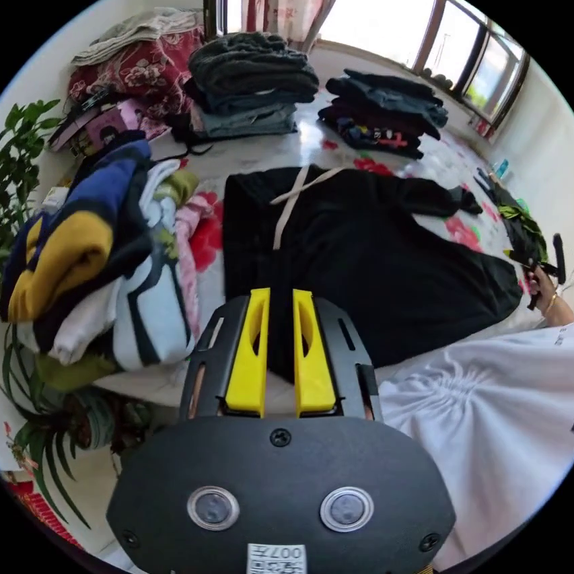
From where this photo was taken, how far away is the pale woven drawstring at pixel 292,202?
I'd say 38.6 centimetres.

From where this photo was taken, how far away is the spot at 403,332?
I'd say 31.1 centimetres.

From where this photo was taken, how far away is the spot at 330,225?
I'd say 38.1 centimetres.

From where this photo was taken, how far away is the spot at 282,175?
I'd say 41.0 centimetres.

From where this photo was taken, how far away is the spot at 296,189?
I'd say 39.5 centimetres.

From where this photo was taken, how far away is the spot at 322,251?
I'd say 35.7 centimetres.

